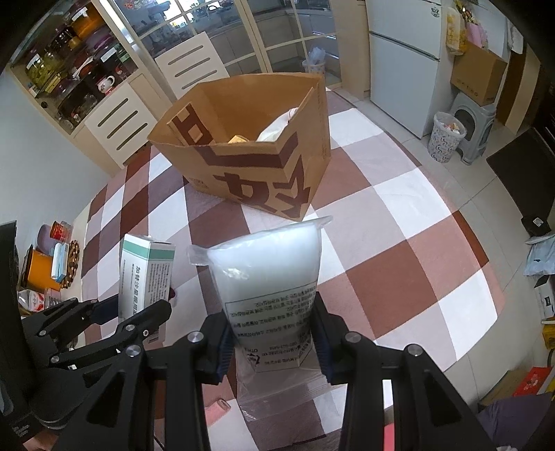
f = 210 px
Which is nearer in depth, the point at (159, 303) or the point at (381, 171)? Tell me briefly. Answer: The point at (159, 303) is closer to the camera.
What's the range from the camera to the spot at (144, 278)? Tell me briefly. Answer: About 0.135 m from the camera.
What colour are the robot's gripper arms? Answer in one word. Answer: Black
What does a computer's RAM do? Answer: Temporarily holds data in use
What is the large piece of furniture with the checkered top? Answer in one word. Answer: Table
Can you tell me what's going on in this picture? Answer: Two black robot grippers reach over a checkered brown and white table, near a clear plastic bag, a small white and green carton and an open cardboard box, with household items around the room.
